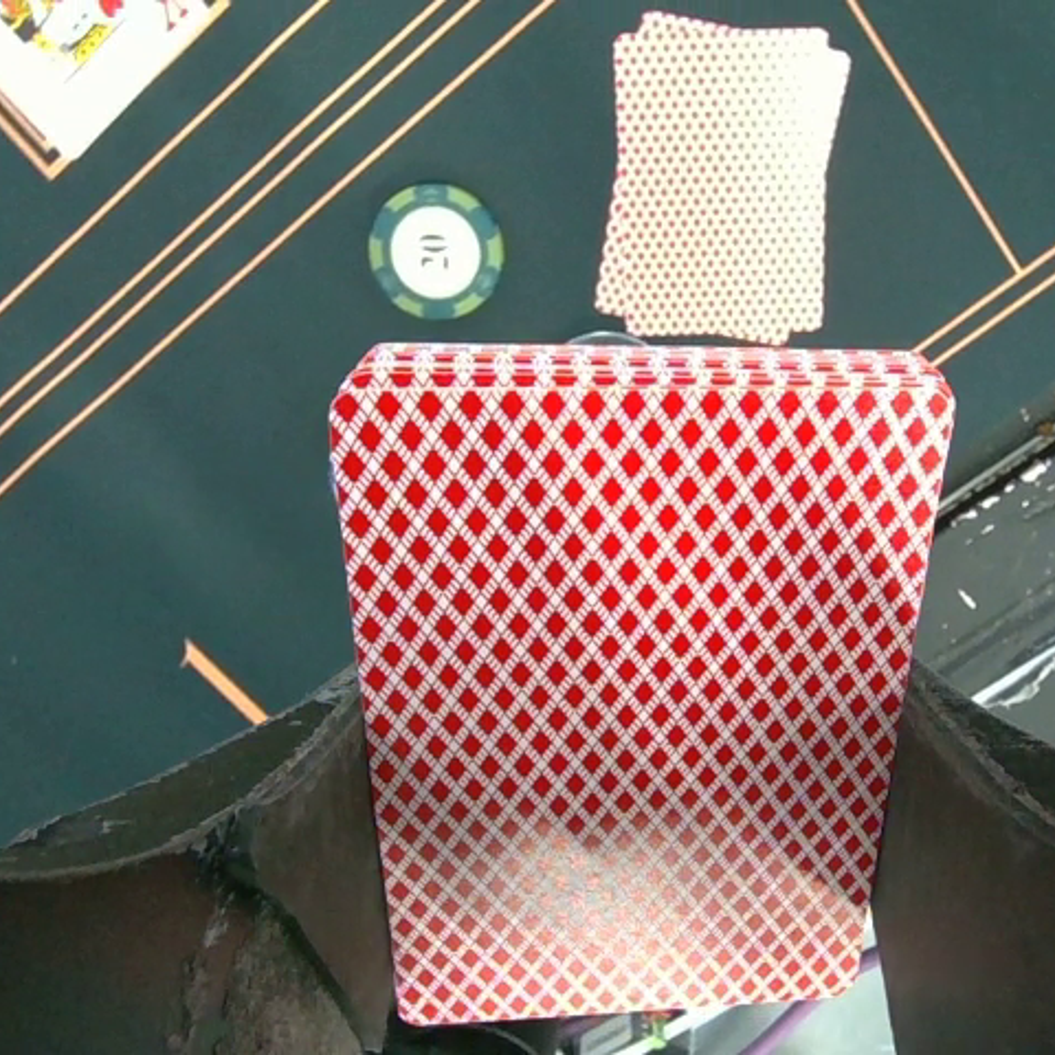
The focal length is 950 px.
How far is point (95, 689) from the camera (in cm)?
34.5
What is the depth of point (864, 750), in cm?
11.4
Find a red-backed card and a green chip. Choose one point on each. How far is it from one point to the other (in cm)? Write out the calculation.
Red-backed card: at (638, 515), depth ≈ 9.8 cm
Green chip: at (438, 242), depth ≈ 28.9 cm
Gap in the image plane ≈ 10.8 cm
Depth gap = 28.9 − 9.8 = 19.1 cm
Total distance = √(gap in the image plane² + depth gap²) = √(10.8² + 19.1²) = 21.9 cm
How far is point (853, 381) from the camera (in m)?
0.096
